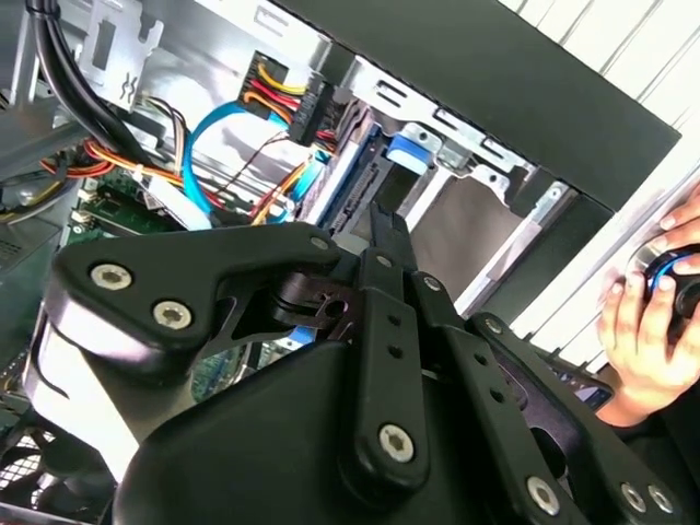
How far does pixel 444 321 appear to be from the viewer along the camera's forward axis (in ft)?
0.369

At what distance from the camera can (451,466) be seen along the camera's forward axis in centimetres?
7.4

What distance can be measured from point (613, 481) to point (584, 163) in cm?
12.0

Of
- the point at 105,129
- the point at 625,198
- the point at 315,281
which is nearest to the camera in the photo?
the point at 315,281

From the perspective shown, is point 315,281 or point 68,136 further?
point 68,136

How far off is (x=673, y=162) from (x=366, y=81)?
0.317 m

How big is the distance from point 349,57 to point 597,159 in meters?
0.100

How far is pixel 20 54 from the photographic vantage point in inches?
7.56

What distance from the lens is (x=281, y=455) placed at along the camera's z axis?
6.3cm

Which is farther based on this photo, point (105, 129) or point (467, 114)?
point (105, 129)

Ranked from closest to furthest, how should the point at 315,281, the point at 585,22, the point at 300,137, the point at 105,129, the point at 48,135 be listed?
the point at 315,281 < the point at 300,137 < the point at 105,129 < the point at 48,135 < the point at 585,22

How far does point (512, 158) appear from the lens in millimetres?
167

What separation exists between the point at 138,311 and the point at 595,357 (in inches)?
19.16

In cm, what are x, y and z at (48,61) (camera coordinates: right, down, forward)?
(-12.7, -8.4, 18.2)

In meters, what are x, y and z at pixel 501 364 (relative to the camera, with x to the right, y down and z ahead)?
(0.040, 0.027, 0.112)

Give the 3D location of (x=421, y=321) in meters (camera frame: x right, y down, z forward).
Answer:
(0.019, 0.016, 0.113)

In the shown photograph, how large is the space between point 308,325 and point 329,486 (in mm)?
53

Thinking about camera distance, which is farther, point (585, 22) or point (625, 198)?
point (585, 22)

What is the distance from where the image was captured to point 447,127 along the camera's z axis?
6.31 inches

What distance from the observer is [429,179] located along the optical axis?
0.611 feet

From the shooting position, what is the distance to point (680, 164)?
34.3 centimetres

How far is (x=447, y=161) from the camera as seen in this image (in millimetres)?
179

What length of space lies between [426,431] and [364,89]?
0.400 feet
